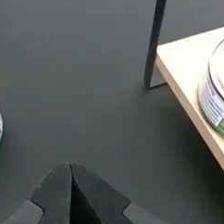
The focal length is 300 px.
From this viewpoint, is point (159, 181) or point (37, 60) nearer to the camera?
point (159, 181)

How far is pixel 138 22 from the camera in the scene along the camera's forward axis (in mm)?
352

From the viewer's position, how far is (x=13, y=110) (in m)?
0.278

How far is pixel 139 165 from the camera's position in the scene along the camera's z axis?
0.256 m

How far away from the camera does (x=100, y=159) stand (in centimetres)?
25.6

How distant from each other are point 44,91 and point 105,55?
0.077 metres

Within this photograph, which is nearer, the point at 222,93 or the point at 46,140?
the point at 222,93

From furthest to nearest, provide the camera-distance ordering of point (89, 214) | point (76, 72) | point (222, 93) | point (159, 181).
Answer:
point (76, 72), point (159, 181), point (222, 93), point (89, 214)

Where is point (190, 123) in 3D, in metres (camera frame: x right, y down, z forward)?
(0.065, 0.010, 0.282)

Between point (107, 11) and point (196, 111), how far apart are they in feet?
0.611

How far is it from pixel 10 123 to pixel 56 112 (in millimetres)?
45

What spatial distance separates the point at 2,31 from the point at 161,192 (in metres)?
0.247

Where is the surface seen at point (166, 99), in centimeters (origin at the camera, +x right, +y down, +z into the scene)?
(4.7, -1.1, 29.6)

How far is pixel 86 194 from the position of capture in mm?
80

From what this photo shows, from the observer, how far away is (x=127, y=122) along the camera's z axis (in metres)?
0.278

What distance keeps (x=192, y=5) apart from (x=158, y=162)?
0.667ft

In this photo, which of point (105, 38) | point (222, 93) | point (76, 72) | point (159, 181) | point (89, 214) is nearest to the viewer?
point (89, 214)

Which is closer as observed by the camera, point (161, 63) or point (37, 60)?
point (161, 63)

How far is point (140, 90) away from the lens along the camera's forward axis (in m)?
0.300

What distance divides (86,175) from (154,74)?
219mm

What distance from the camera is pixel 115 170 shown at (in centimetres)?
25.2

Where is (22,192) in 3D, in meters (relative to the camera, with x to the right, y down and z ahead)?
(-0.072, 0.066, 0.234)

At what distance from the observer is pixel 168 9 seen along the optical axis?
366mm
